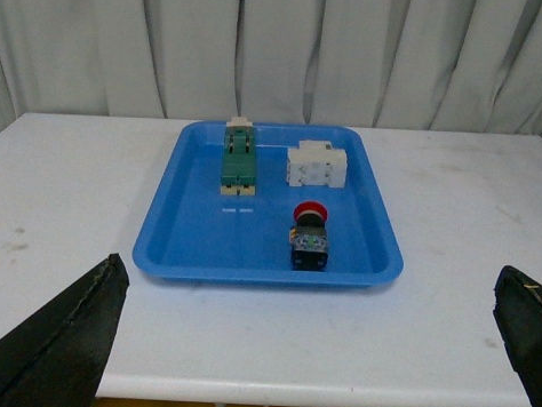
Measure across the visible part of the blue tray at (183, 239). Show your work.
Physical span ≈ 26.2 cm
Edge pixels: (153, 200), (384, 209)
Apparent span = √((384 − 153)² + (209 − 200)²) = 231 px
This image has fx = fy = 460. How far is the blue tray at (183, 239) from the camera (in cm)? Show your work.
Depth = focal length × physical span / apparent span = 460 × 26.2 / 231 = 52.2 cm
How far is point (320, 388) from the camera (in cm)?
36.3
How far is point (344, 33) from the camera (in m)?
0.657
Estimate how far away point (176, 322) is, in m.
0.413
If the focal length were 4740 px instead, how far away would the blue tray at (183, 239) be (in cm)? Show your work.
Depth = focal length × physical span / apparent span = 4740 × 26.2 / 231 = 537.6 cm
